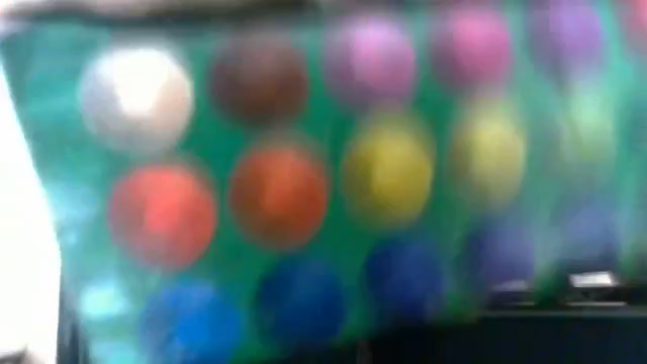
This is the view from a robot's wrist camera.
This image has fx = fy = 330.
1. Give the 3D distance separating pixel (31, 278) and pixel (1, 224).
4.4 centimeters.
2. I'm wondering how far pixel (2, 151) is from pixel (7, 214).
4.4 centimeters.
3. please estimate depth for pixel (2, 151)
19.9 centimeters.
4. Distance from pixel (34, 269) to pixel (19, 244)?
2.0 centimeters.
